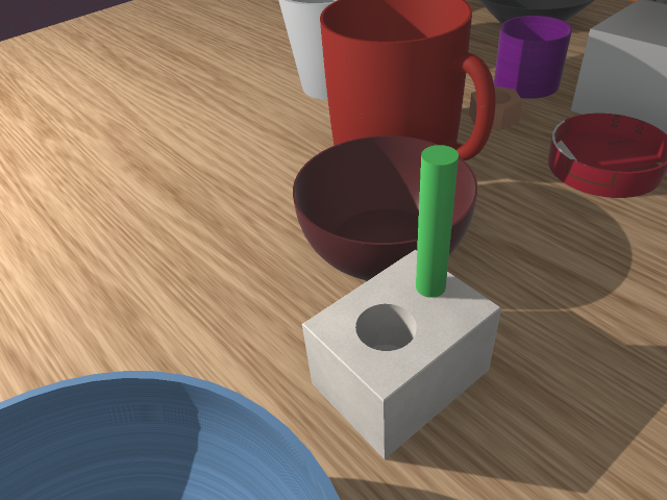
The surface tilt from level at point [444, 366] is 90 deg.
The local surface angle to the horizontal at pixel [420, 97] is 89 deg.
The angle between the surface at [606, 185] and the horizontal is 87 deg.
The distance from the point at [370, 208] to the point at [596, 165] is 5.8 inches.
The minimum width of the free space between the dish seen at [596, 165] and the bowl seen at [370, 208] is 3.2 inches.
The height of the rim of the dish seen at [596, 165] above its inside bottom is 0.5 inches.
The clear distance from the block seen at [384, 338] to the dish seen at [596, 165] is 5.6 inches.
